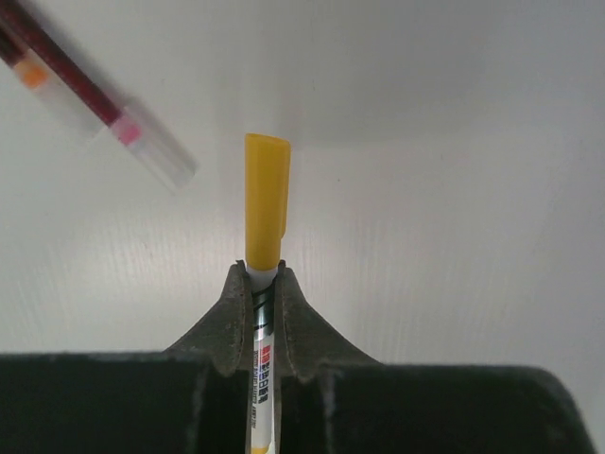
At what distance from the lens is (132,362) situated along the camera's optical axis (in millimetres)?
33

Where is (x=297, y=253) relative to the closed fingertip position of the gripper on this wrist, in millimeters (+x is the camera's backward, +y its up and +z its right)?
(-65, 3, 11)

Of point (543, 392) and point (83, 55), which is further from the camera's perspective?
point (83, 55)

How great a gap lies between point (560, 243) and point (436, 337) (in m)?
0.079

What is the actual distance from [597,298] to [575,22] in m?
0.139

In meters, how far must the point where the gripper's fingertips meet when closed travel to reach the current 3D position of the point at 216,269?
0.077

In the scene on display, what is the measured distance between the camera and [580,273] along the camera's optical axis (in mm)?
219

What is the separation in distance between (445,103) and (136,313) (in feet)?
0.644

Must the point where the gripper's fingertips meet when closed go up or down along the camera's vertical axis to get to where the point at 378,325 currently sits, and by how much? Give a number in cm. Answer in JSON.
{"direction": "down", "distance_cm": 3.9}

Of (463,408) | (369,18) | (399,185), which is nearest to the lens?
(463,408)

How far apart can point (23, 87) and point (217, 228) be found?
0.112m

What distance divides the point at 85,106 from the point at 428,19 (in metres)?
0.156

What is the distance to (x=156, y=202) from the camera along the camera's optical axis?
7.95 inches

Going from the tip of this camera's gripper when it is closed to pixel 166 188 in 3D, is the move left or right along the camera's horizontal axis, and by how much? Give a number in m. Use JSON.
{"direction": "left", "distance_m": 0.054}

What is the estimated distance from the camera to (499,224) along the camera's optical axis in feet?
0.682

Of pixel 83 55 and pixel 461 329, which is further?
pixel 461 329

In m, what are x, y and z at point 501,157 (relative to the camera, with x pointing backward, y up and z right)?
(-0.194, 0.032, 0.091)

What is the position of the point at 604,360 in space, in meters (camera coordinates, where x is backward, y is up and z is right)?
(-0.243, -0.076, 0.170)

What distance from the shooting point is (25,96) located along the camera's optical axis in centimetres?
18.0

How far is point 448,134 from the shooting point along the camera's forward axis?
0.621 feet

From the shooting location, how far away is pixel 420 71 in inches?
7.02

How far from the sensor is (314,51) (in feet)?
0.572

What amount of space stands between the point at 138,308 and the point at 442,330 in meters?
0.174

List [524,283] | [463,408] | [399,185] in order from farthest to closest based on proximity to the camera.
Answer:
[524,283] > [399,185] > [463,408]

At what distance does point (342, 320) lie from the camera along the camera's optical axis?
0.759ft

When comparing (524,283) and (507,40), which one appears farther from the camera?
(524,283)

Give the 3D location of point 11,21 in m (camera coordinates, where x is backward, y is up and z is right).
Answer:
(-0.163, 0.088, -0.124)
